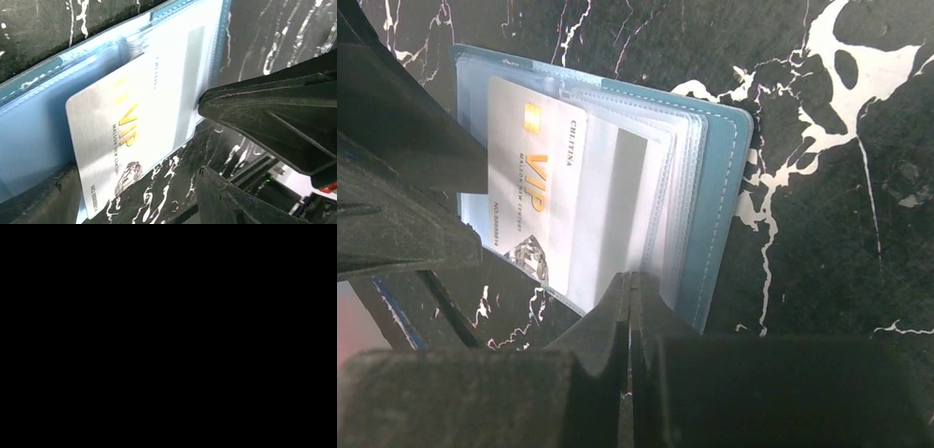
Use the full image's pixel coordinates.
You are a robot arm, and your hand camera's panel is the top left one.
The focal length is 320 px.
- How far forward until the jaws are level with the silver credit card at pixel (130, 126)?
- 0.017 m.
